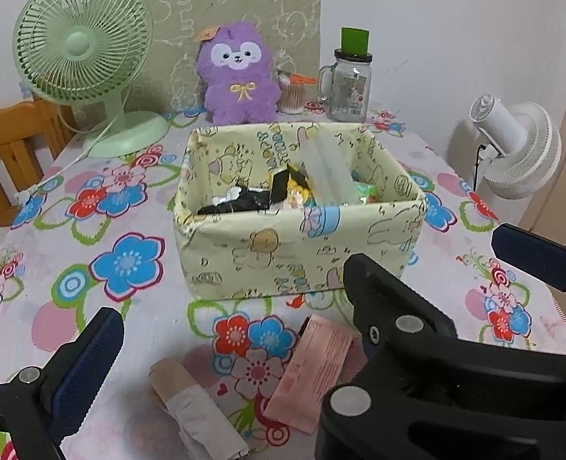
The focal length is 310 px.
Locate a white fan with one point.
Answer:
[518,151]

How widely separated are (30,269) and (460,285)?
477 mm

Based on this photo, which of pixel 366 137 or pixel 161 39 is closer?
pixel 366 137

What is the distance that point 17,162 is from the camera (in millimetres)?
526

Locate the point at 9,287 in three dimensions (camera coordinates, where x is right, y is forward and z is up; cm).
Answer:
(-30.6, 24.2, -6.9)

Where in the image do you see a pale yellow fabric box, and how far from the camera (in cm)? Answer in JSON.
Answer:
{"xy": [302, 245], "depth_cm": 21.9}

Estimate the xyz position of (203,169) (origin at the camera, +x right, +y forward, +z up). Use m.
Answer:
(-0.082, 0.308, 0.063)

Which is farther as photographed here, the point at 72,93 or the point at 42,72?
the point at 72,93

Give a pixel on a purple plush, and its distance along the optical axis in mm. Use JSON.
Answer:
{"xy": [237, 80], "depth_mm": 481}

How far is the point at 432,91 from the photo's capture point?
27.07 inches

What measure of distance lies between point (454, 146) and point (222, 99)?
71.3 cm

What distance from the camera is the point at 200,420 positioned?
17.2 centimetres

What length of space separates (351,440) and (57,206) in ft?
1.488

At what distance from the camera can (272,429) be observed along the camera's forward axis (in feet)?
0.607

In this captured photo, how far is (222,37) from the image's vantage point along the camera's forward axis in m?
0.480

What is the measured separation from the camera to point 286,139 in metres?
0.324

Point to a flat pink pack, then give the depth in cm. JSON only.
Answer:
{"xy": [313, 376], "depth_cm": 20.8}

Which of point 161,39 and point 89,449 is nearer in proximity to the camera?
point 89,449

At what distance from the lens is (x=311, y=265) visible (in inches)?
9.41

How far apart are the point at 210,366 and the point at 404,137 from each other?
1.704 feet

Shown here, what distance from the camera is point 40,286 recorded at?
0.822ft

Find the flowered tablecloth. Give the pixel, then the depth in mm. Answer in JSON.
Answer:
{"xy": [127, 266], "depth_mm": 285}

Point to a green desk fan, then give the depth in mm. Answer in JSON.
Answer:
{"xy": [82, 44], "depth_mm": 287}
